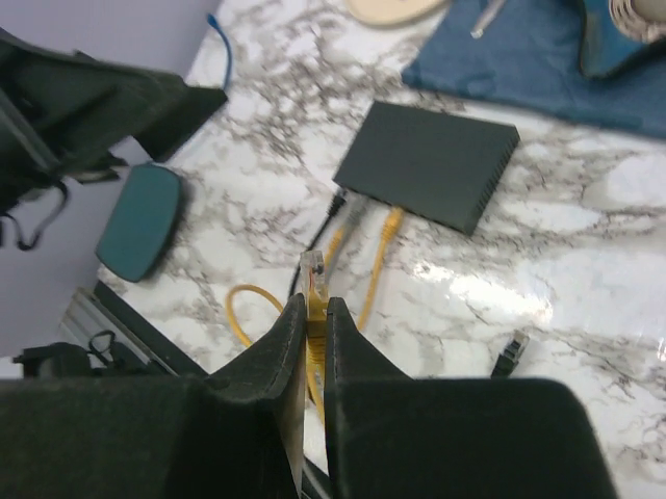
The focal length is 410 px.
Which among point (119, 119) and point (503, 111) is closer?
point (119, 119)

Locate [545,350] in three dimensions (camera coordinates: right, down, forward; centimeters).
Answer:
(16.0, 7.5, 30.8)

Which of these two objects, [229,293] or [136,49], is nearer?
[229,293]

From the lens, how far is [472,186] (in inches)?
13.76

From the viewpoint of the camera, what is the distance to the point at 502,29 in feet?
1.30

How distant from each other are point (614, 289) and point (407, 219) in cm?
18.2

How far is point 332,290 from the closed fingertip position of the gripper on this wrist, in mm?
283

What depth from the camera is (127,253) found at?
2.091ft

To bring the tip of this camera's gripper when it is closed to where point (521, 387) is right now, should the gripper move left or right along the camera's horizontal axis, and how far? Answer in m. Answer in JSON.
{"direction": "right", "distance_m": 0.021}

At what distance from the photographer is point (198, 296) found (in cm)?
54.8

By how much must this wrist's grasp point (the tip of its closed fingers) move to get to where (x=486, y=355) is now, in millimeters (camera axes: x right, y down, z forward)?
(128, 64, 182)

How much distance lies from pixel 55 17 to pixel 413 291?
0.66 meters

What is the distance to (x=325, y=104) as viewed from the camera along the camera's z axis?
1.689 ft

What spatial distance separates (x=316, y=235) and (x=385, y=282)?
102mm

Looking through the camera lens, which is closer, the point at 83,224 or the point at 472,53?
the point at 472,53

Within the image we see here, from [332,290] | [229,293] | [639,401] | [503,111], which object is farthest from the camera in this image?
[229,293]

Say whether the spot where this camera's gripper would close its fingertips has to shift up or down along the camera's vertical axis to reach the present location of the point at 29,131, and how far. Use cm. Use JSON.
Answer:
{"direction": "up", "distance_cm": 8.2}

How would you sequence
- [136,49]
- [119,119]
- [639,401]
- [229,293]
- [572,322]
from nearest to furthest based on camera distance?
[119,119], [639,401], [572,322], [229,293], [136,49]

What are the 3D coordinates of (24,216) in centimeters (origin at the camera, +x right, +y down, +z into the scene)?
(-49.3, -5.5, 63.8)

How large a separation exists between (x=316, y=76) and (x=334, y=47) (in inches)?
1.75

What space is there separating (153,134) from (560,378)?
35.7cm

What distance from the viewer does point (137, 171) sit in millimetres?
689

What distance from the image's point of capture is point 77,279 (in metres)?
0.73

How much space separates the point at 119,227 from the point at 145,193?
0.08 metres

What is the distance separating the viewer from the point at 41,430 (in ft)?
0.10

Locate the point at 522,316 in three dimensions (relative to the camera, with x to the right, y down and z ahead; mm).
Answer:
(149, 52, 323)

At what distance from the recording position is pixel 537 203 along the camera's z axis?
1.119 feet
